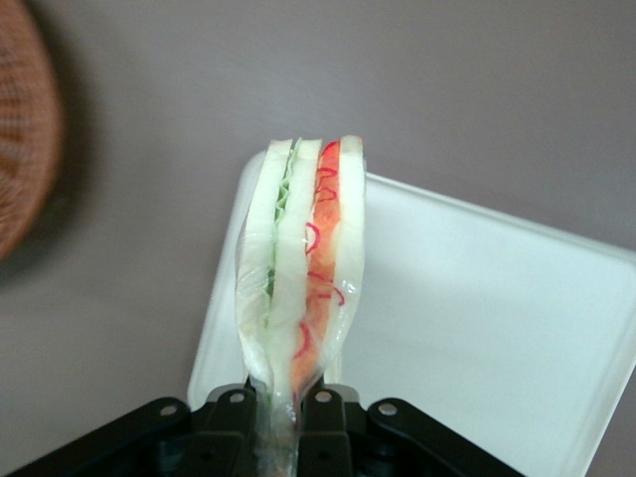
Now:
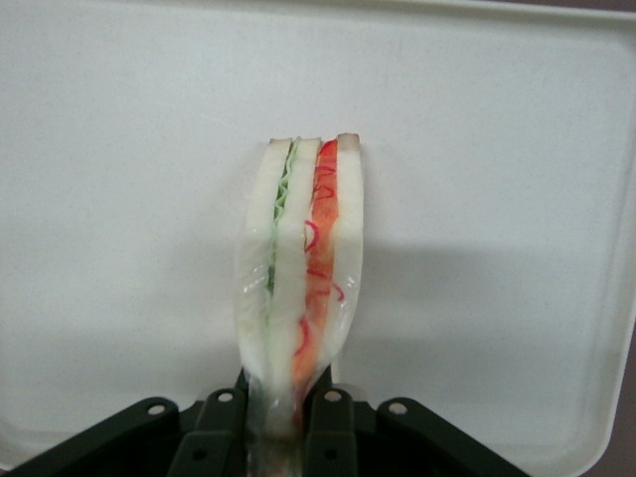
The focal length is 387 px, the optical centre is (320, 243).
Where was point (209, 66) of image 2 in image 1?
[396, 223]
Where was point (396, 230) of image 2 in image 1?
[478, 339]
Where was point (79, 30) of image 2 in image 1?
hidden
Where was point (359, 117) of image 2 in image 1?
[474, 271]
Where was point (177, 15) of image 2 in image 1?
[386, 192]
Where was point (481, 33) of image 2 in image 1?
[557, 240]
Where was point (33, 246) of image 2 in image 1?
hidden
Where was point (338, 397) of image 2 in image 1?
on the gripper
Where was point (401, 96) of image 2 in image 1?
[502, 265]
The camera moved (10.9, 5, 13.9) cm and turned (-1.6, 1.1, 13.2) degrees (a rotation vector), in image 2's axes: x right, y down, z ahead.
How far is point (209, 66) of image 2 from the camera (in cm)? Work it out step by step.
Match in image 1: (396, 223)
Lens distortion: small
Without the rotation = (396, 223) rotated by (1.6, -1.1, -13.2) degrees = (381, 196)
Disparity in x = 381 - 209 = 172 px
Pixels from centre = 381 - 320 = 61 px
Depth = (focal length * move right - pixels from centre * move ahead) / disparity = (387 * 10.9 - 61 * 13.9) / 172 = (4218.3 - 847.9) / 172 = 3370.4 / 172 = 19.6 cm
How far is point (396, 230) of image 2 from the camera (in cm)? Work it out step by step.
Match in image 1: (478, 339)
Lens distortion: small
Without the rotation = (478, 339) rotated by (1.6, -1.1, -13.2) degrees = (485, 290)
Disparity in x = 485 - 396 = 89 px
Pixels from centre = 485 - 320 = 165 px
Depth = (focal length * move right - pixels from centre * move ahead) / disparity = (387 * 10.9 - 165 * 13.9) / 89 = (4218.3 - 2293.5) / 89 = 1924.8 / 89 = 21.6 cm
